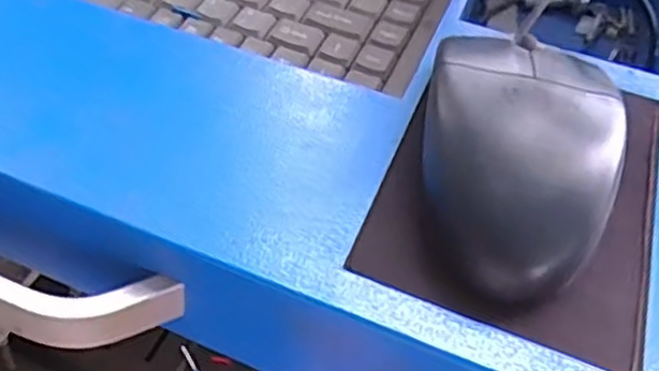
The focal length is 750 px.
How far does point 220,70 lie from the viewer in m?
0.309

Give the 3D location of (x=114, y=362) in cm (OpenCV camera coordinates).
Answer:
(-16.4, 13.5, 56.2)

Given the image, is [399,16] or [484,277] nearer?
[484,277]

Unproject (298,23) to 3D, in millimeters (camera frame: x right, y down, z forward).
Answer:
(-14, -74, 336)

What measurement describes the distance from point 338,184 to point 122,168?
0.082 m

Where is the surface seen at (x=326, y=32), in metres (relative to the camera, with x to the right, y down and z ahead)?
(-0.002, -0.069, 0.333)

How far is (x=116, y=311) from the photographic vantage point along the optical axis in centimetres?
21.8

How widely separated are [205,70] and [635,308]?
0.180 metres

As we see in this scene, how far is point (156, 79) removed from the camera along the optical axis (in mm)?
296

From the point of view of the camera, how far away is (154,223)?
0.269 m

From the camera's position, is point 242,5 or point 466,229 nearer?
point 466,229

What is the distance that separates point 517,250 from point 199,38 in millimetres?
172

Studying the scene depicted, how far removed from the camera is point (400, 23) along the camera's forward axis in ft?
1.120

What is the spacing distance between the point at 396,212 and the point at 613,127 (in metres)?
0.069

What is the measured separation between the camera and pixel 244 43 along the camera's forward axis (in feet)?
1.057

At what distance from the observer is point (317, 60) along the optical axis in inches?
12.59

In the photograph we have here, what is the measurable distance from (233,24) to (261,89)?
0.145 ft

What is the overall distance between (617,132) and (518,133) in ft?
0.109

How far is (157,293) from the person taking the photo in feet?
0.733

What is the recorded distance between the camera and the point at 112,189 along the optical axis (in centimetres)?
27.1
